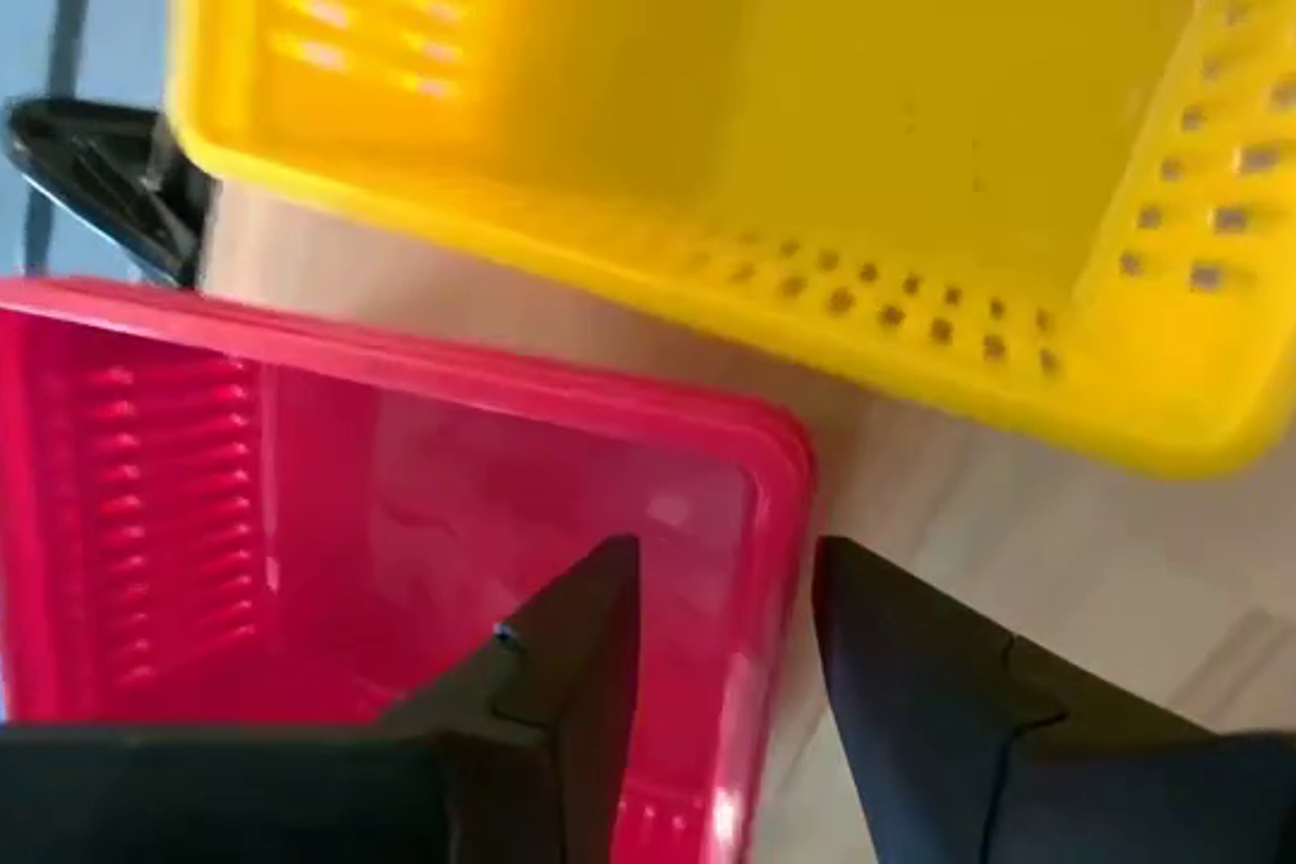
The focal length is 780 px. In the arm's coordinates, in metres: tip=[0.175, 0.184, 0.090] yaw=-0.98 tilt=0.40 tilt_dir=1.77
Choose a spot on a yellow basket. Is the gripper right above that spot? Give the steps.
Yellow basket: pixel (735, 145)
Going straight down, the gripper lands at: (851, 440)
Offset right in the picture ~ -0.026 m
Offset up in the picture ~ 0.071 m
Picture right, in the arm's axes = (cos(yaw), sin(yaw)) = (cos(-0.98), sin(-0.98)) = (0.557, -0.830)
Picture up, in the arm's axes = (-sin(yaw), cos(yaw)) = (0.830, 0.557)
Move = offset right * picture right + offset up * picture up = -0.026 * (0.557, -0.830) + 0.071 * (0.830, 0.557) = (0.044, 0.061) m
Goal = tip + move = (0.175, 0.184) + (0.044, 0.061) = (0.219, 0.245) m
Distance to move = sqrt(0.044**2 + 0.061**2) = 0.075 m
Lined up (within 0.02 m)? 0.075 >= 0.02, so no
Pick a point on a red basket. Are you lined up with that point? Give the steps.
Red basket: pixel (258, 529)
Going straight down, the gripper lands at: (851, 440)
Offset right in the picture ~ -0.160 m
Offset up in the picture ~ -0.029 m
Picture right, in the arm's axes = (cos(yaw), sin(yaw)) = (cos(-0.98), sin(-0.98)) = (0.557, -0.830)
Picture up, in the arm's axes = (-sin(yaw), cos(yaw)) = (0.830, 0.557)
Move = offset right * picture right + offset up * picture up = -0.160 * (0.557, -0.830) + (-0.029) * (0.830, 0.557) = (-0.113, 0.117) m
Goal = tip + move = (0.175, 0.184) + (-0.113, 0.117) = (0.062, 0.301) m
Distance to move = sqrt((-0.113)**2 + 0.117**2) = 0.163 m
Lined up (within 0.02 m)? 0.163 >= 0.02, so no
